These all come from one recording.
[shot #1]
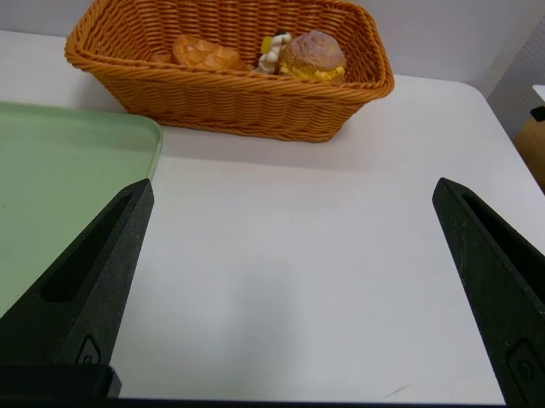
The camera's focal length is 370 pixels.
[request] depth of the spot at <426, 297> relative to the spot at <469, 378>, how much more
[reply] 40 millimeters
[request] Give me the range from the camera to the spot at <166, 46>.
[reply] 466 millimeters
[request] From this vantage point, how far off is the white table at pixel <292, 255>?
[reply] 307 millimeters
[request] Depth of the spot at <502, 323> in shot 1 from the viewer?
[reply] 89 millimeters
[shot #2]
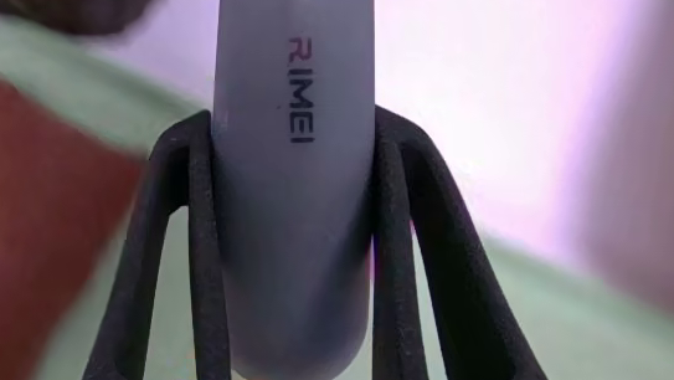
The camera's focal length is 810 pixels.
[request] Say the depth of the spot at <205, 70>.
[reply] 369 millimeters
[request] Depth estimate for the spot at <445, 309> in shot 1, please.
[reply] 291 millimeters
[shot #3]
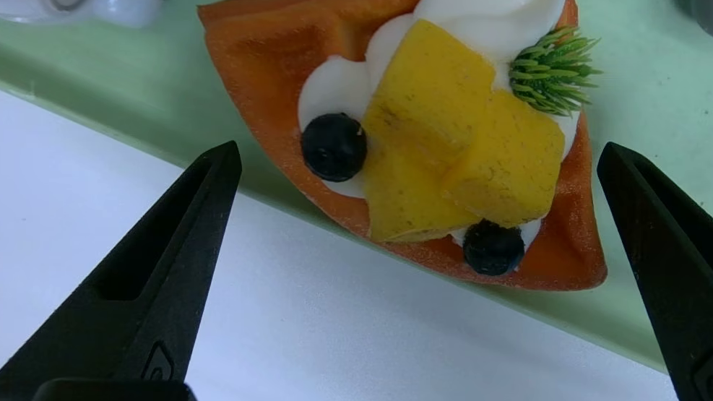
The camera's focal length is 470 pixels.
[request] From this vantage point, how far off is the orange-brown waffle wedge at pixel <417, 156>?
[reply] 94 millimeters
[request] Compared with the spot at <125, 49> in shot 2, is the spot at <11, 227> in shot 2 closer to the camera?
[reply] Yep
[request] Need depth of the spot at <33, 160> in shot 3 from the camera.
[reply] 151 millimeters
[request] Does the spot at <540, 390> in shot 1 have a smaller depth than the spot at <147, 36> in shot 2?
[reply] Yep
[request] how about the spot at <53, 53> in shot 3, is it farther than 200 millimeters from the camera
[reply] Nope
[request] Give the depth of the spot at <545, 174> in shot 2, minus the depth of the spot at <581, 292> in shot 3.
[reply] 213 millimeters
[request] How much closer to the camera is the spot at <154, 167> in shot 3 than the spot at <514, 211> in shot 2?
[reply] 198 millimeters
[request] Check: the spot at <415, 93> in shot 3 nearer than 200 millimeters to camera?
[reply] Yep
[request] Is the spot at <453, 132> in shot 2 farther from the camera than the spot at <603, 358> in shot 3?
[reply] Yep
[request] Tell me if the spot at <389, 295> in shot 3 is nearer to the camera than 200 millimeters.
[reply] Yep
